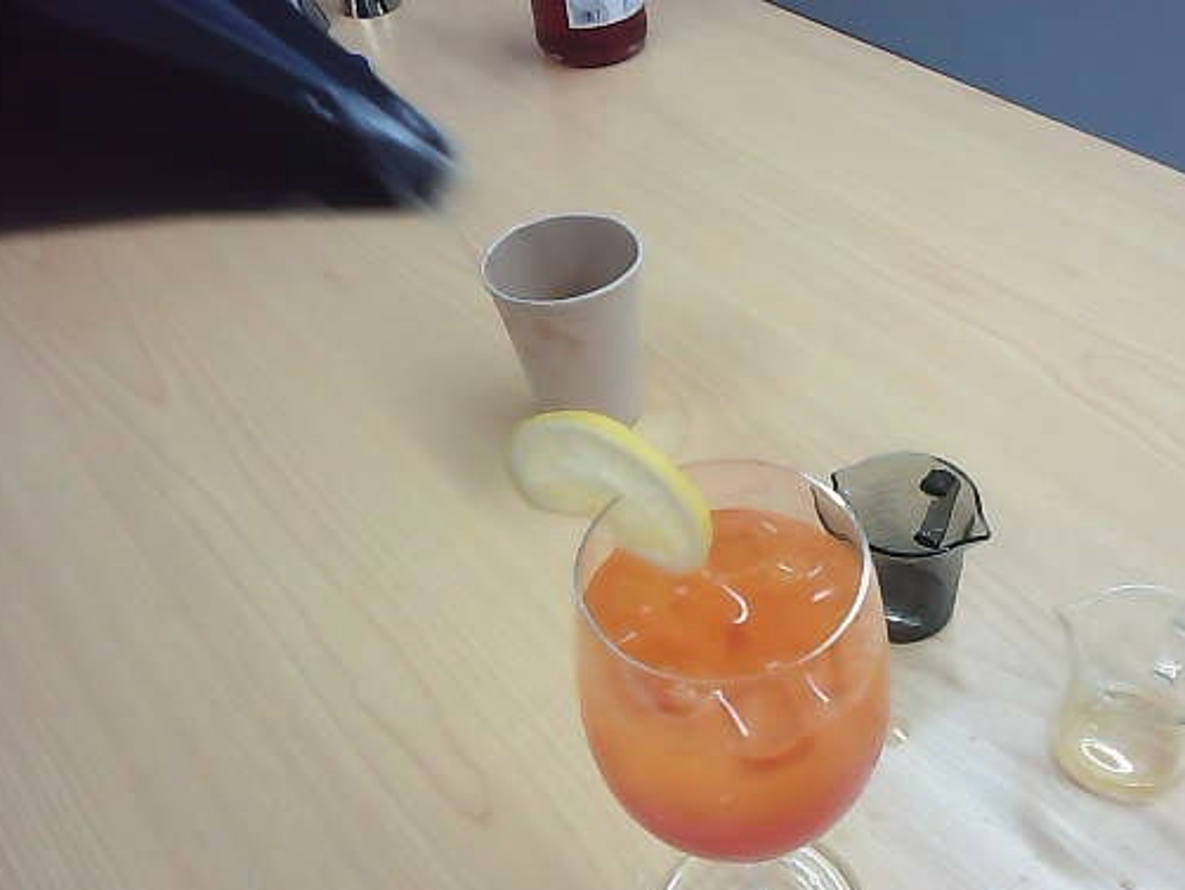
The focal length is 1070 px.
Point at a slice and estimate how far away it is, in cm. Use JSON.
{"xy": [612, 482], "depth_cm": 23.5}
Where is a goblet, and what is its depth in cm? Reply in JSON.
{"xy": [737, 683], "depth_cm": 22.1}
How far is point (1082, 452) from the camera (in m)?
0.528
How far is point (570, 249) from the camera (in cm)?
53.4
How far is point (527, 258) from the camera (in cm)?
52.5
